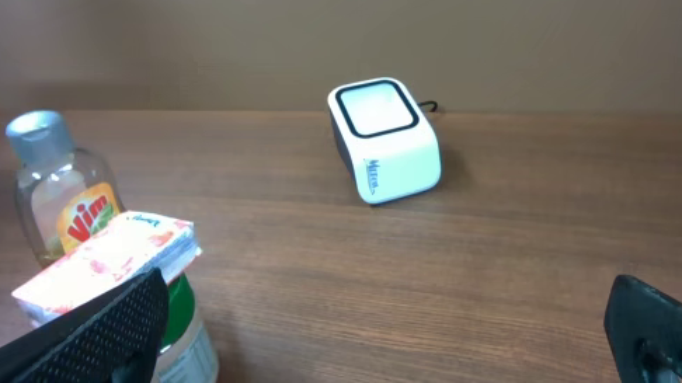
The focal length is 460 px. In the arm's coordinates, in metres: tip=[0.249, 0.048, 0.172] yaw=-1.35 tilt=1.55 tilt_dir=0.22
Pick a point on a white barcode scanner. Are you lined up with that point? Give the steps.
White barcode scanner: at (386, 142)
Going straight down, the gripper lands: below the picture
Offset right in the picture ≈ -0.014 m
Offset up in the picture ≈ 0.323 m
Picture right, in the arm's axes = (cos(yaw), sin(yaw)) = (cos(-1.35), sin(-1.35)) = (0.219, -0.976)
Picture up, in the arm's axes = (-sin(yaw), cos(yaw)) = (0.976, 0.219)
Move = offset right * picture right + offset up * picture up = -0.014 * (0.219, -0.976) + 0.323 * (0.976, 0.219) = (0.312, 0.084) m
Goal = tip + move = (0.249, 0.048) + (0.312, 0.084) = (0.561, 0.132) m
Length of the move = sqrt(0.312^2 + 0.084^2) = 0.323 m
Lined up (within 0.02 m)? 0.323 >= 0.02, so no
